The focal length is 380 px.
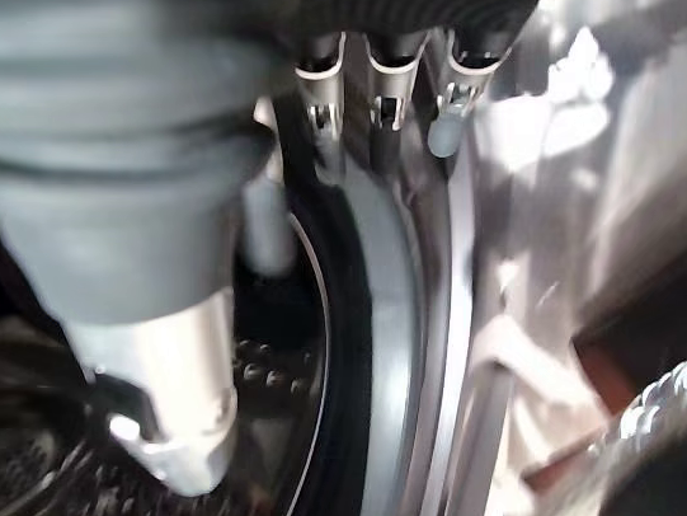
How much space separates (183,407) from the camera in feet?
0.22

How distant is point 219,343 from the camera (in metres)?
0.07

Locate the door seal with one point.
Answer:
(384,320)

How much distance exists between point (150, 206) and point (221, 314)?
0.079ft

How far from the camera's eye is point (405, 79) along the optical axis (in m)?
0.13

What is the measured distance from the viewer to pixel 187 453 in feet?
0.24

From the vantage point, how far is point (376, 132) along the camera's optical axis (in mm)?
146

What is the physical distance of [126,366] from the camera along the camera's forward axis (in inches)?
2.43

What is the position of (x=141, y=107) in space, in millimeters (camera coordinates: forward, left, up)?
(40, 21, 15)

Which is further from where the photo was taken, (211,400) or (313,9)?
(211,400)

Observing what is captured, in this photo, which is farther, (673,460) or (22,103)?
(673,460)

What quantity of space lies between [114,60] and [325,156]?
97 millimetres

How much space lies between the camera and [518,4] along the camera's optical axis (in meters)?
0.07

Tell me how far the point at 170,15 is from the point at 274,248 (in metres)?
0.10

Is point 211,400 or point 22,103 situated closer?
point 22,103

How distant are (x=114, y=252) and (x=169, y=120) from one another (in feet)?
0.06

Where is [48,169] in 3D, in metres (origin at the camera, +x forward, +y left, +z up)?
(0.043, 0.032, 0.010)

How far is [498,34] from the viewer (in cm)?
8.8
